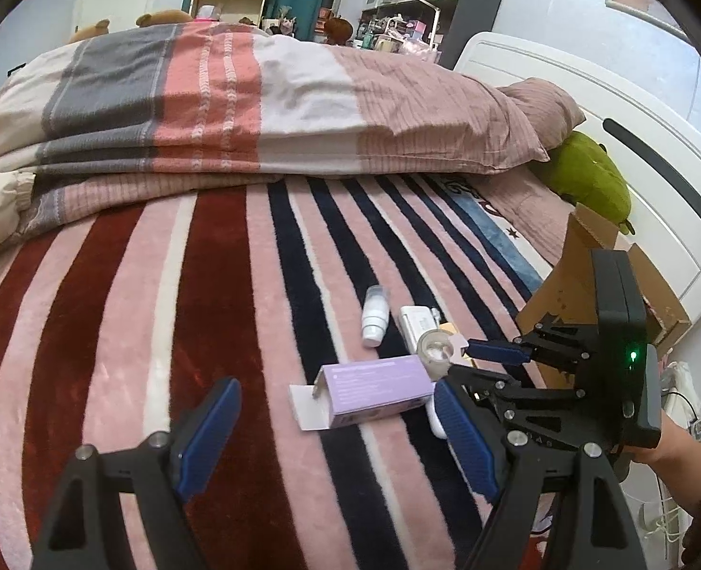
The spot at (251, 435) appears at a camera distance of 17 cm.
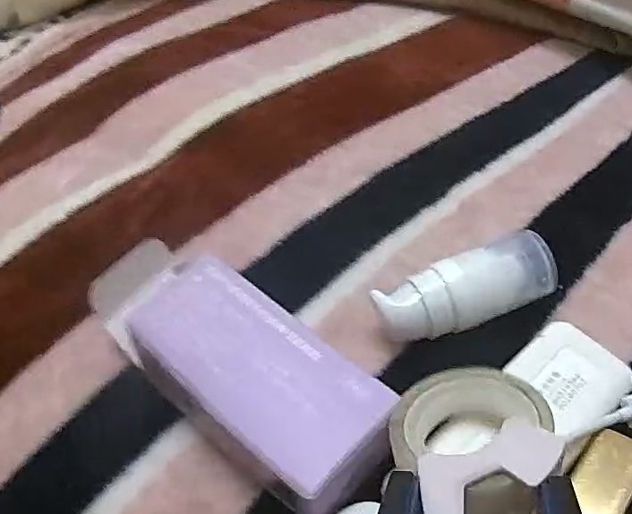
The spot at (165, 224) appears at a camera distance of 24 cm.
